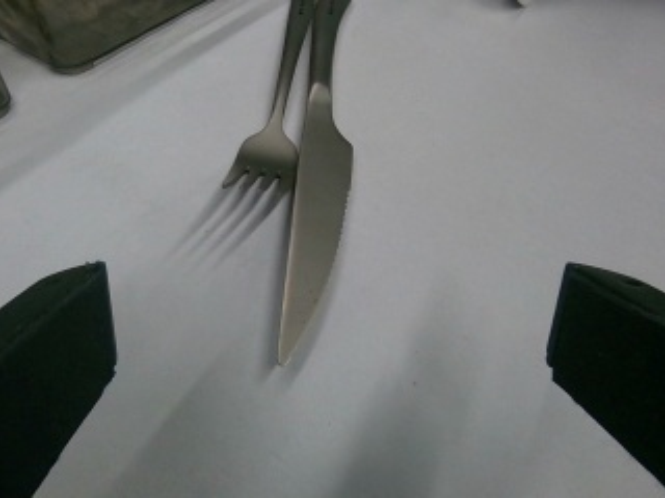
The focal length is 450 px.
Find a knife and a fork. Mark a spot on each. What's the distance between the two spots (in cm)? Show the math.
Knife: at (325, 148), depth: about 17.7 cm
Fork: at (264, 160), depth: about 17.3 cm
Difference in the image plane: about 2.4 cm
Depth difference = 17.7 - 17.3 = 0.4 cm
Total distance = sqrt(difference in the image plane^2 + depth difference^2) = sqrt(2.4^2 + 0.4^2) = 2.4 cm
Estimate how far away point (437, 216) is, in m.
0.169
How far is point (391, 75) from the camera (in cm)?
22.2
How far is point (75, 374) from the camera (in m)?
0.073
